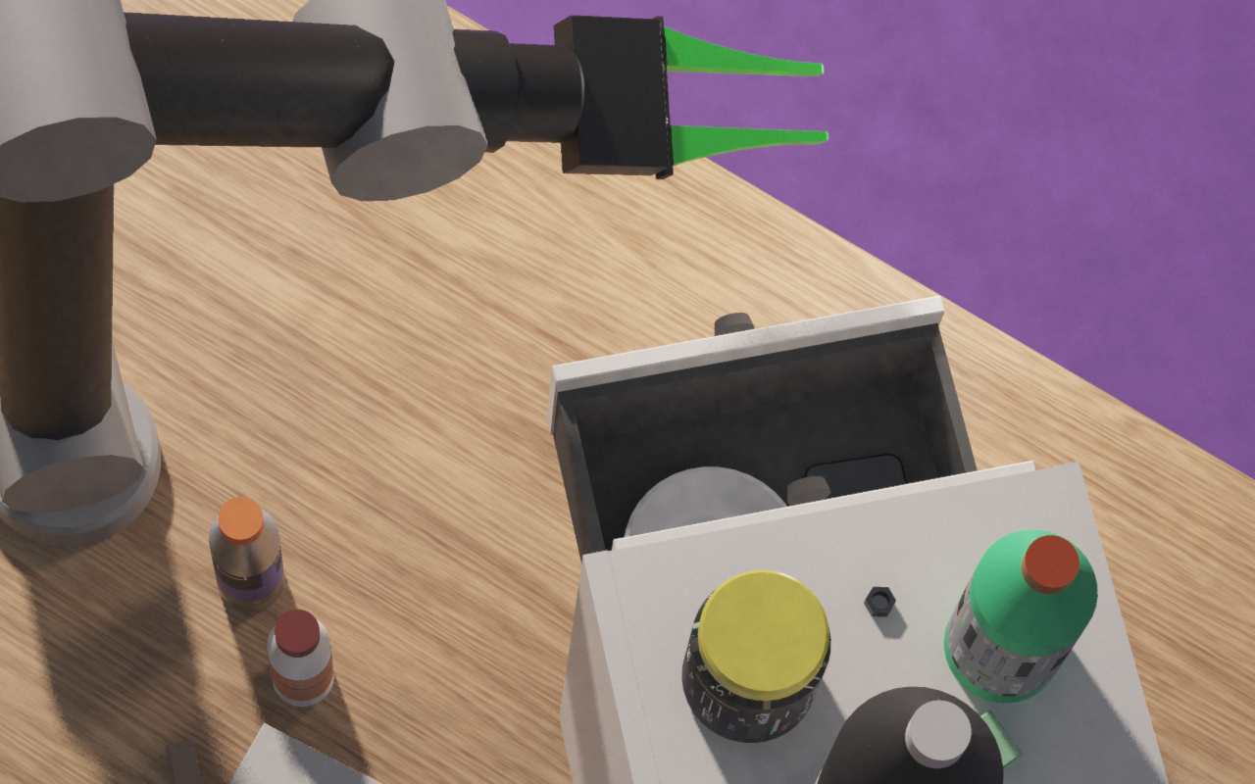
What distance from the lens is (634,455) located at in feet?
7.196

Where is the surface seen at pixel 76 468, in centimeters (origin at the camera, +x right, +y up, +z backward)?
(-37.0, -5.2, -217.5)

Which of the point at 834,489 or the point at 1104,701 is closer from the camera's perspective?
the point at 1104,701

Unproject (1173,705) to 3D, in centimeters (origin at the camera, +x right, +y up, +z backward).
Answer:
(38.6, -22.2, -229.5)

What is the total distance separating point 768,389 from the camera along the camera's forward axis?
7.155 feet

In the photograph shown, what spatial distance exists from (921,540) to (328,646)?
18.22 inches

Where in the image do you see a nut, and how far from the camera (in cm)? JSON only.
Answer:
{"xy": [883, 593], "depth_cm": 191.6}

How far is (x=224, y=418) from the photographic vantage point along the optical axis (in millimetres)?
2330

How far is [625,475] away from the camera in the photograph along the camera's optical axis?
218.8 centimetres

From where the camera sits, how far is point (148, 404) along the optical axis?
2.331 meters

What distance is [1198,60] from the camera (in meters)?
3.282

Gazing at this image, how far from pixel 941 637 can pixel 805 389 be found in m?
0.325

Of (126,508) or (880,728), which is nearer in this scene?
(880,728)

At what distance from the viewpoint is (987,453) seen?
92.70 inches

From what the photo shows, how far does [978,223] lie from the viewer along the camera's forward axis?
3.203 m

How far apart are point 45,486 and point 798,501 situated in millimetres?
531

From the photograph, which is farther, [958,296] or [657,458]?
[958,296]

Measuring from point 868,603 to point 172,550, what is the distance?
601 mm
